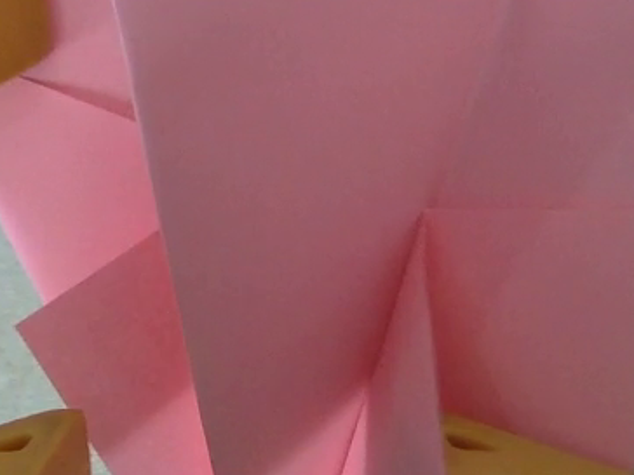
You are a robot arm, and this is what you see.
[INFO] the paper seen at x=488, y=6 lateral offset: Right by 1.2 in.
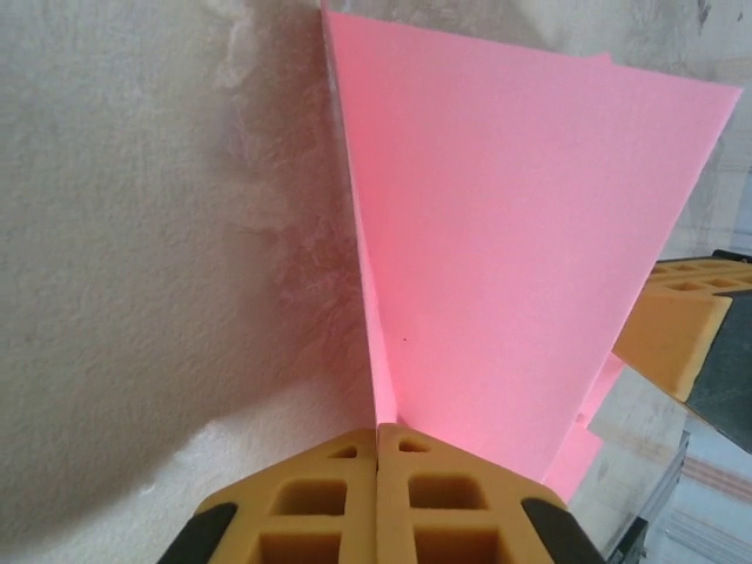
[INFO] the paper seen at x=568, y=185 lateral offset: Right by 1.7 in.
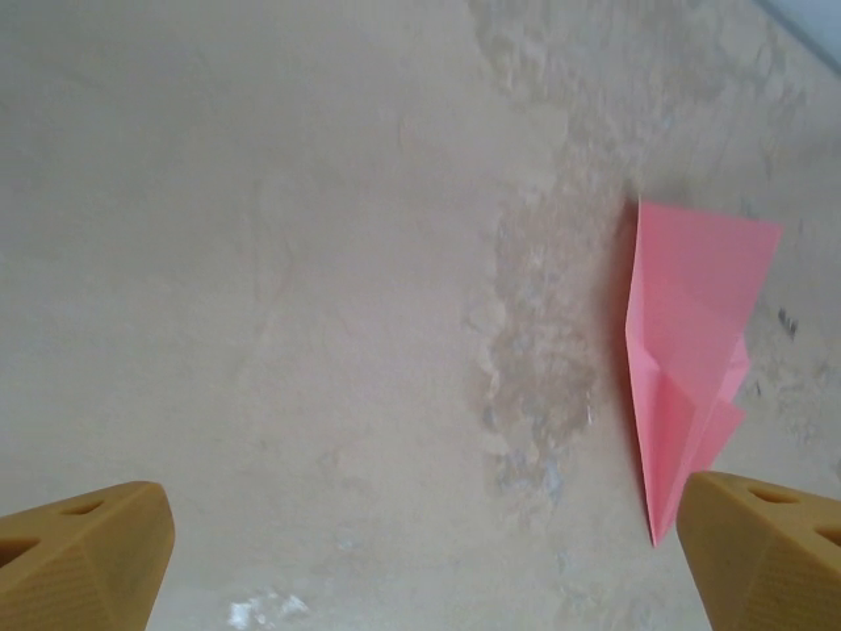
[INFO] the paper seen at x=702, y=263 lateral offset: Right by 6.4 in.
